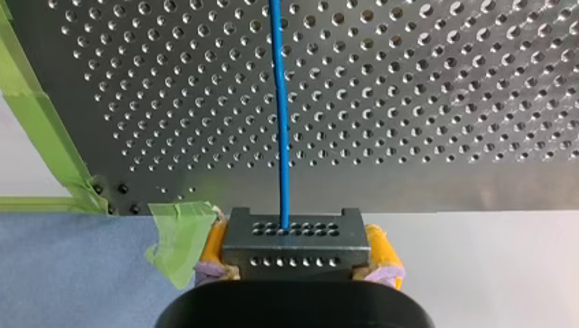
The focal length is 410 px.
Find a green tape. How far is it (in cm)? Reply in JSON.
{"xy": [183, 219], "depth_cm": 45.3}
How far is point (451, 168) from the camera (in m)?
0.369
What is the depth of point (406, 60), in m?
0.308
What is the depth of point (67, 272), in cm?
57.1
